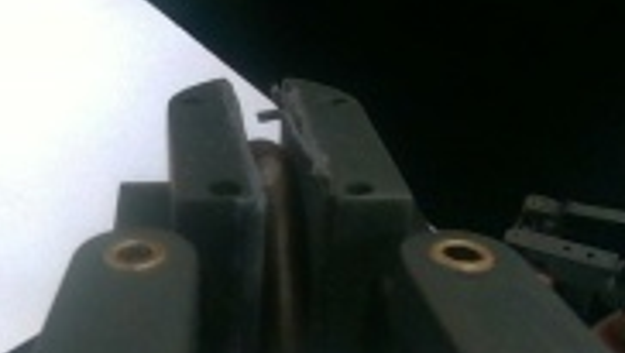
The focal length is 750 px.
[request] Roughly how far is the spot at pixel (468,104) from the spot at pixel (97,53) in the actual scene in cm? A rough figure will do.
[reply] Estimated: 77 cm.
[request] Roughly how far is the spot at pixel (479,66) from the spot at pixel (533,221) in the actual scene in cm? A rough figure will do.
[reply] Estimated: 81 cm.
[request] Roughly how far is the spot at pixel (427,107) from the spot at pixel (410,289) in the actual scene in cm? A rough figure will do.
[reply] Estimated: 115 cm.
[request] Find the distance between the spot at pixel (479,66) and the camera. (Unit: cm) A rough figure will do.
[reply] The spot at pixel (479,66) sits about 116 cm away.
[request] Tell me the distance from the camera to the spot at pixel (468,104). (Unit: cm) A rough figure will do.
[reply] It's roughly 119 cm from the lens.
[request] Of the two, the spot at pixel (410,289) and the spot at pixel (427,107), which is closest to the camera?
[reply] That would be the spot at pixel (410,289).
